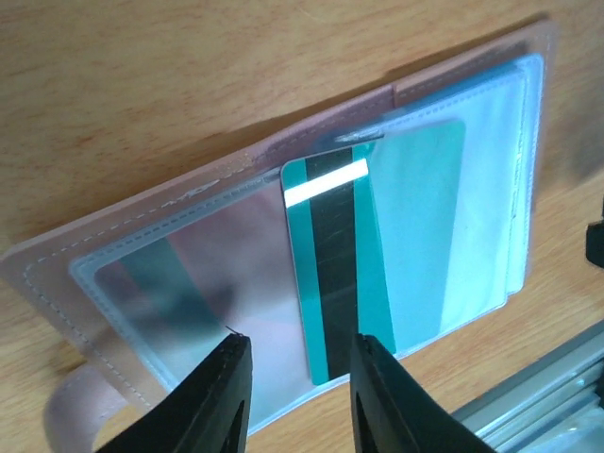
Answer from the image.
The teal card at [340, 274]: more than 170 mm from the lens or not? Reply YES or NO.
Answer: NO
Can you tell if the surface at [401, 64] is more than 200 mm away from the camera? Reply YES or NO.
Answer: NO
Check if the surface at [461, 371] is closer to camera than the surface at [137, 193]. Reply YES or NO.
Answer: NO
